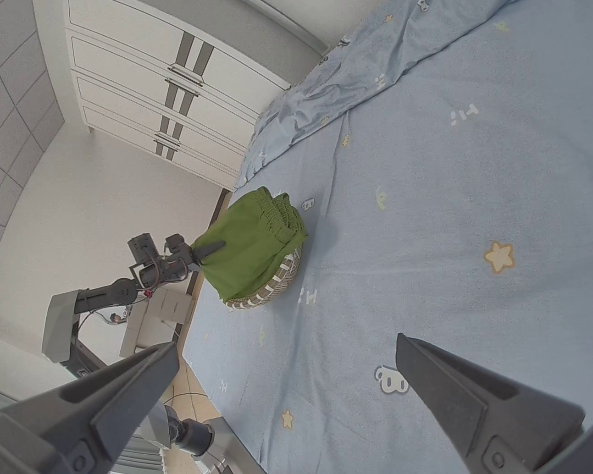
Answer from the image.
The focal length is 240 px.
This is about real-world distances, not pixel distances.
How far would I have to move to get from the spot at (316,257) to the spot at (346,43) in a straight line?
910 millimeters.
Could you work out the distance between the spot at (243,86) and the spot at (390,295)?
1404 millimeters.
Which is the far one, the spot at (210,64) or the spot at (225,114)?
The spot at (225,114).
